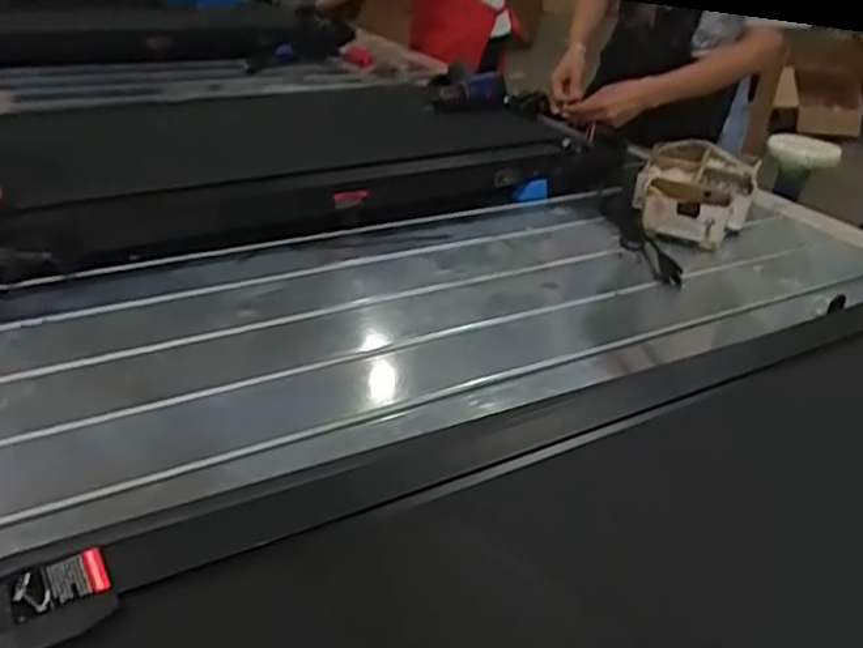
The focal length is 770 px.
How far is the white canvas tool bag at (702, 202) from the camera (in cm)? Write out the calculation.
Edges: (637, 175), (749, 208)
Physical size ~ 19.1 cm
Size in pixels = sqrt((749 - 637)**2 + (208 - 175)**2) = 117 px
Depth = focal length * physical size / size in pixels = 770 * 19.1 / 117 = 125.7 cm
